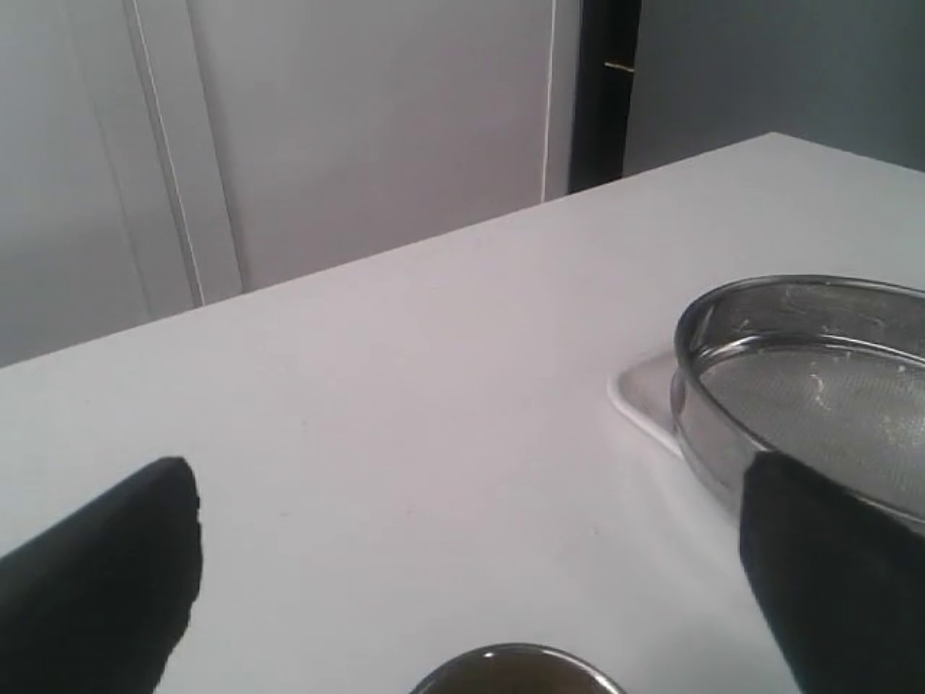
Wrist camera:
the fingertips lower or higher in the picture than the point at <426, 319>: lower
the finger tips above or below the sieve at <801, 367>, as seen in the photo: below
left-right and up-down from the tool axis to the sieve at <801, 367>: right by 7.7 inches / down by 4.0 inches
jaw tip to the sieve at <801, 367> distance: 14.0 inches
